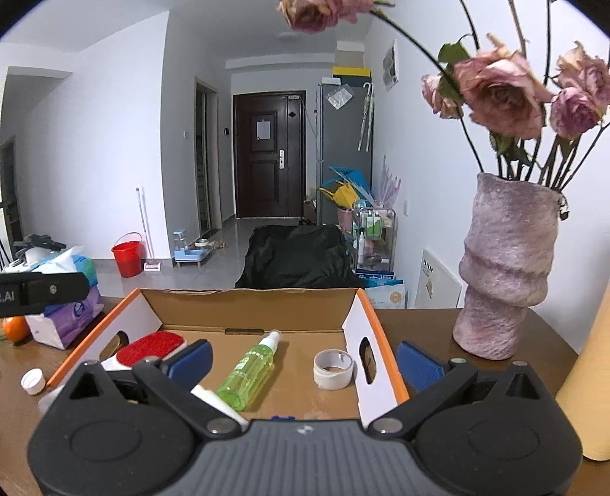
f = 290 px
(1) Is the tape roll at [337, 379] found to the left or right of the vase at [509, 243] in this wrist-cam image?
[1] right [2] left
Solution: [2] left
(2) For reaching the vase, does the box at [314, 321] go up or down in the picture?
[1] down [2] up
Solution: [2] up
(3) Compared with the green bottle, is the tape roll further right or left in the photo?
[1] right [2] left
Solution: [1] right
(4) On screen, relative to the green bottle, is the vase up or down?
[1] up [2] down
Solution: [1] up
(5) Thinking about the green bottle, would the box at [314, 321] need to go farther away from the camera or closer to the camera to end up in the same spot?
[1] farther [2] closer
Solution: [2] closer
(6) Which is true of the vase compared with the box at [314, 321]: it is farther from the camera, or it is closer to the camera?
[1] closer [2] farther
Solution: [1] closer
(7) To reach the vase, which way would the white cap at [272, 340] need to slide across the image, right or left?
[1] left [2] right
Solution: [2] right
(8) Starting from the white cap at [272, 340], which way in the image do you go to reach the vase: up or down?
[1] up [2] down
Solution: [1] up
